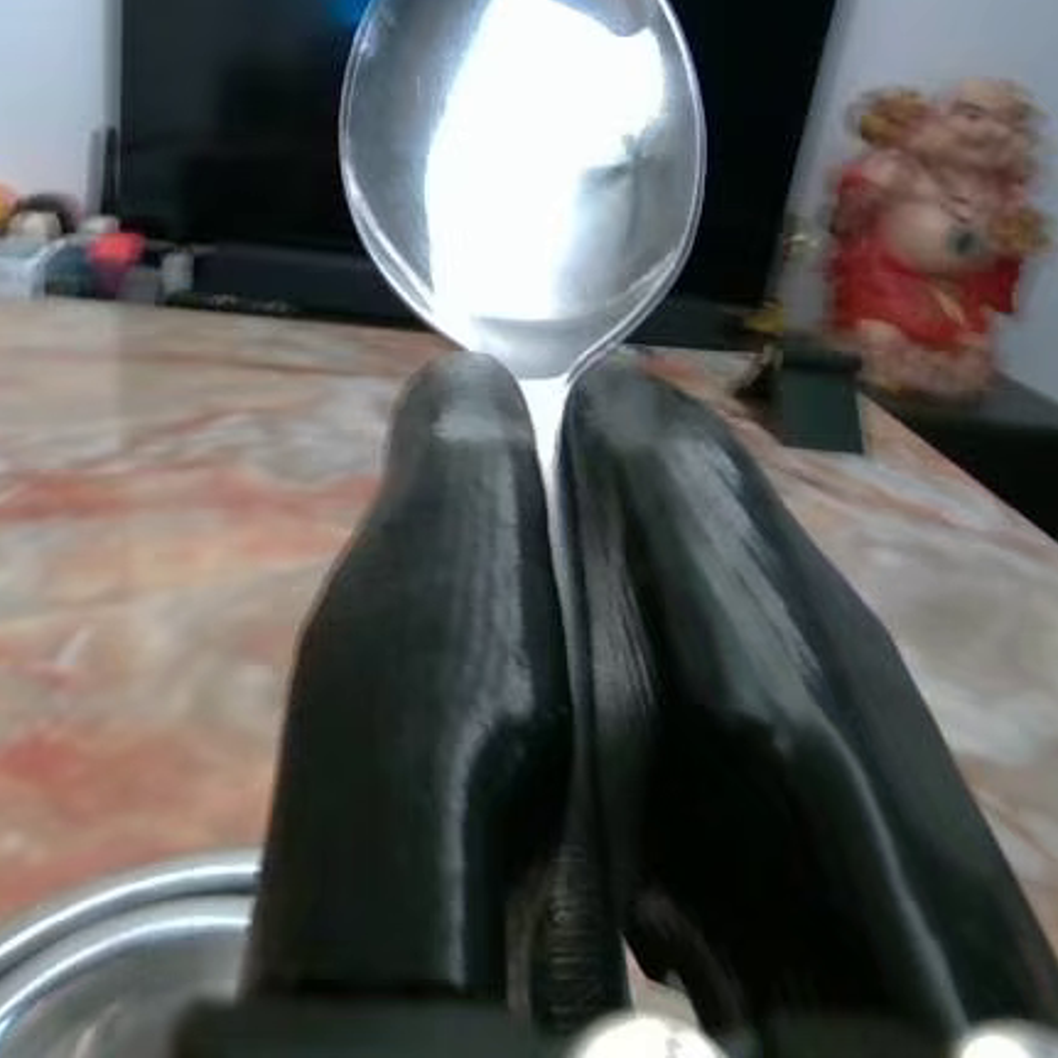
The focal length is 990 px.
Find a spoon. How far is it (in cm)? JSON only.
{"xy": [526, 121], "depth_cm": 11.4}
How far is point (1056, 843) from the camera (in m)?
0.350
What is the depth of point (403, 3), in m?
0.114
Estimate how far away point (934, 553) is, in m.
0.559
